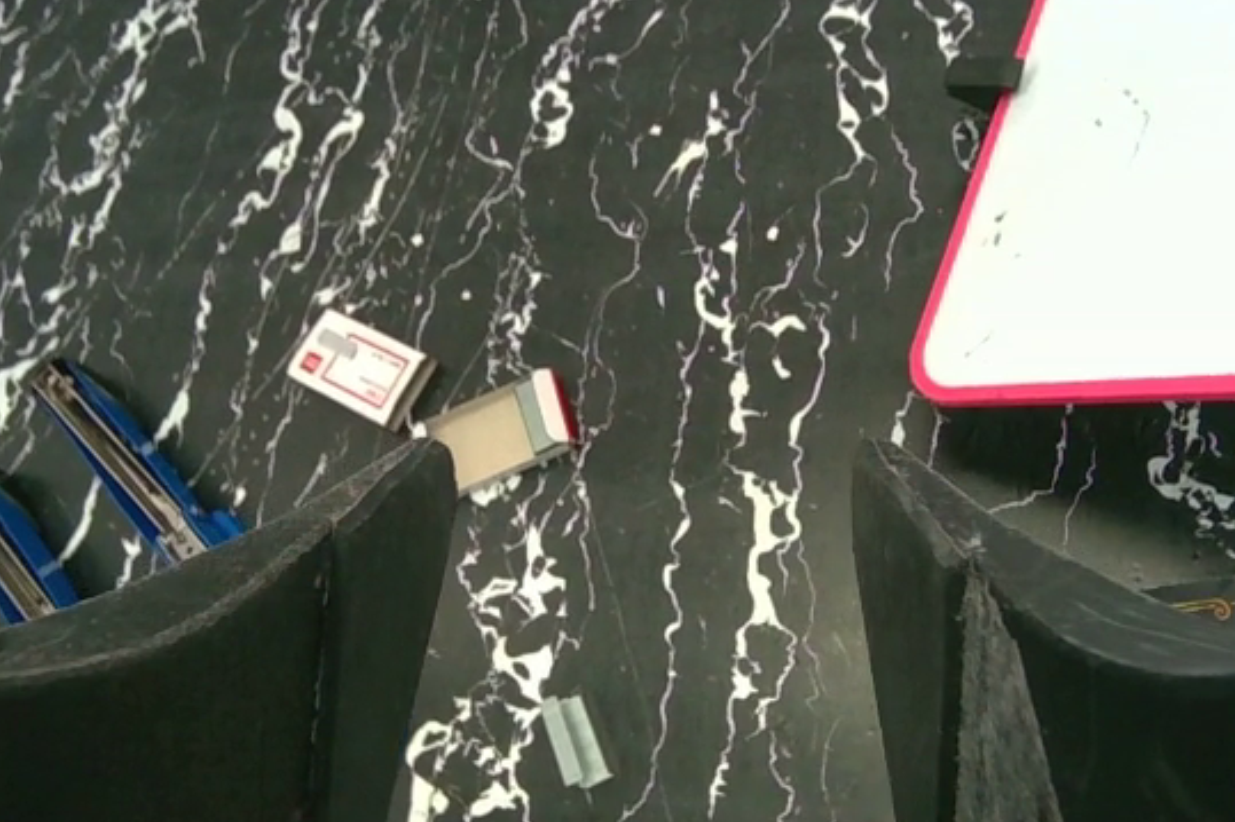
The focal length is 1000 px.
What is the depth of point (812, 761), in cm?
36.6
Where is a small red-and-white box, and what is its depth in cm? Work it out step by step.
Pixel: (356, 362)
Edges: (342, 403), (378, 332)
Span in the image = √((378 - 342)² + (403 - 332)²) = 80 px
Actual span ≈ 3.8 cm
Distance from the camera = focal length × actual span / span in the image = 1000 × 3.8 / 80 = 47.5 cm
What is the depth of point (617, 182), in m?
0.499
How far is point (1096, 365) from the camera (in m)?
0.298
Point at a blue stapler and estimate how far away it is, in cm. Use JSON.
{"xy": [179, 527], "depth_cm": 45.5}
